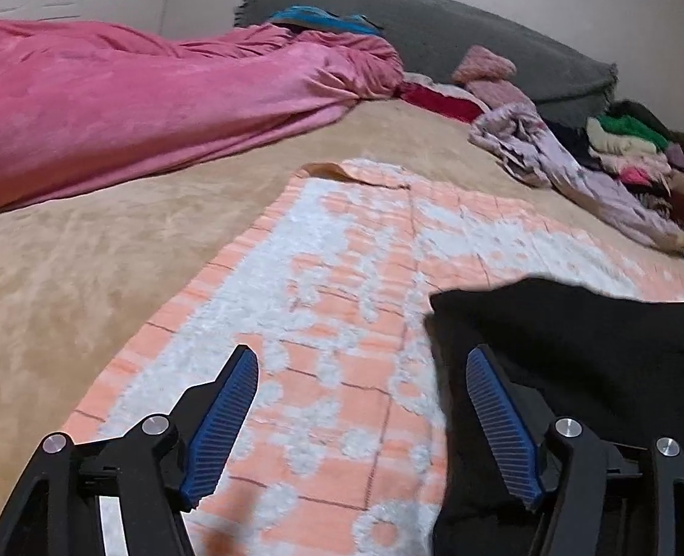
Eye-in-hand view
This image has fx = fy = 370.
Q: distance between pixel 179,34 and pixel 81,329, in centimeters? 267.5
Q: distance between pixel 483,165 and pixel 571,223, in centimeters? 27.9
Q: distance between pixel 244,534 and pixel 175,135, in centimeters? 44.3
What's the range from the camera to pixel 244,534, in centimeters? 12.7
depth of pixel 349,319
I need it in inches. 10.2
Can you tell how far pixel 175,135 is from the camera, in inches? 16.4
